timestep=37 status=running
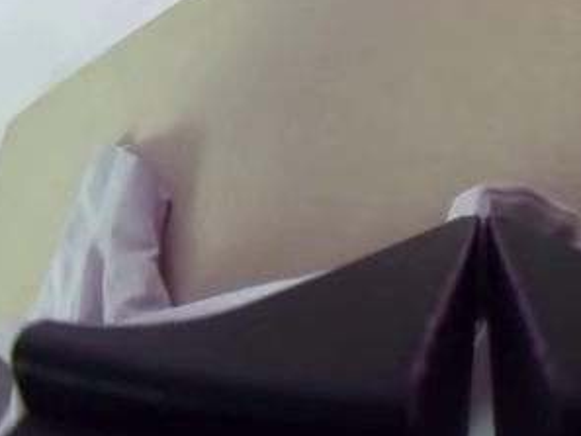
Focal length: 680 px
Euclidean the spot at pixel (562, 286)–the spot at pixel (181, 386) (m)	0.038
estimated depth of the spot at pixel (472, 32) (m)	0.245
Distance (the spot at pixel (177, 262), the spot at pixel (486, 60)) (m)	0.188
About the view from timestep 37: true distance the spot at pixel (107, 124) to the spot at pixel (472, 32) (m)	0.339
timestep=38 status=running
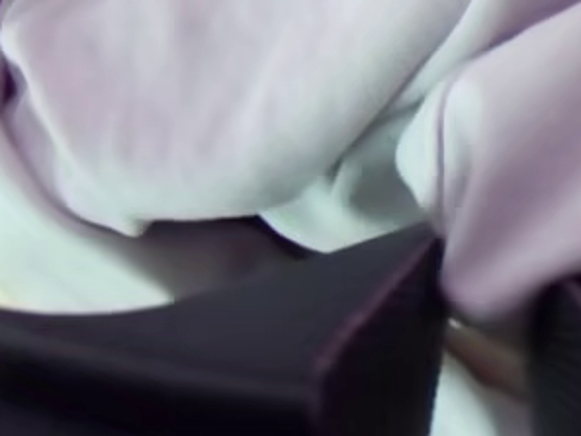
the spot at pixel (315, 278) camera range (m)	0.075
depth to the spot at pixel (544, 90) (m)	0.082
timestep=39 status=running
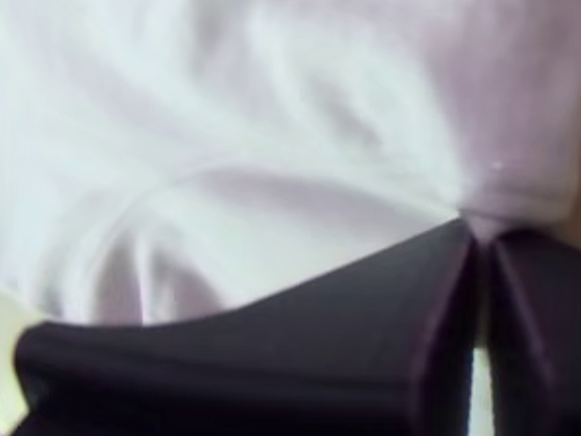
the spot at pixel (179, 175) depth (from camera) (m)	0.185
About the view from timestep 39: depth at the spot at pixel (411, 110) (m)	0.117
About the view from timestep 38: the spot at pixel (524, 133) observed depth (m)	0.082
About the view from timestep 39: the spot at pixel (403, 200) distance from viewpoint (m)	0.132
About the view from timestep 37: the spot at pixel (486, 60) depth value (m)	0.233
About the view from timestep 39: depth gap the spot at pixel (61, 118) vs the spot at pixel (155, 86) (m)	0.052
